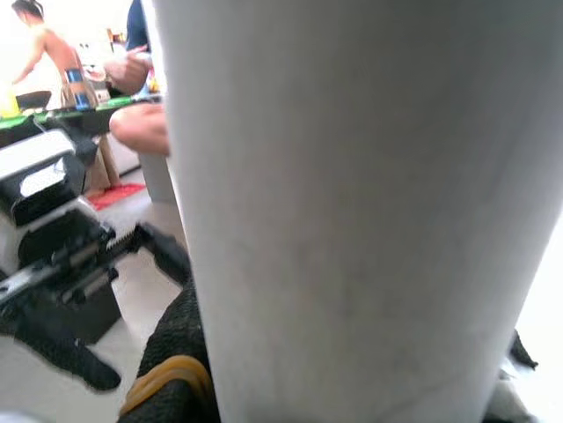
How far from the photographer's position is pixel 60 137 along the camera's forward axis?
7.22 inches

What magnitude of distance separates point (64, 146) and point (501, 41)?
0.197 meters

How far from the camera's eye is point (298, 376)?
0.199ft

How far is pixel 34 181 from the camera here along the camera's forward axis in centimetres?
16.6

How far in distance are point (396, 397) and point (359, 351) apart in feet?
0.039

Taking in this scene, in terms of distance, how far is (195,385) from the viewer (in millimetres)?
64

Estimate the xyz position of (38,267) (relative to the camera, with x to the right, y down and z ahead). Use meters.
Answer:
(-0.130, 0.032, 0.186)

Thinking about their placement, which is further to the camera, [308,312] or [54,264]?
[54,264]

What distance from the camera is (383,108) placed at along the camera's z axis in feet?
0.146

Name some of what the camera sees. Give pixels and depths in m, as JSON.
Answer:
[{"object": "leg", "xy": [352, 221], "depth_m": 0.049}]

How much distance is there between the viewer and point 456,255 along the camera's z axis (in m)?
0.050

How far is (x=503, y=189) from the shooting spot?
1.87 inches

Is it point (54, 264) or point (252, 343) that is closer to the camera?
point (252, 343)

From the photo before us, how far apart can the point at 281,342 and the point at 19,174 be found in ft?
0.544

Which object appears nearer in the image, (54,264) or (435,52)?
(435,52)

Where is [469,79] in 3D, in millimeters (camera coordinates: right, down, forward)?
(23, -16, 44)

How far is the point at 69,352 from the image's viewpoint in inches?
7.83

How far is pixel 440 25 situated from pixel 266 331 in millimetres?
51
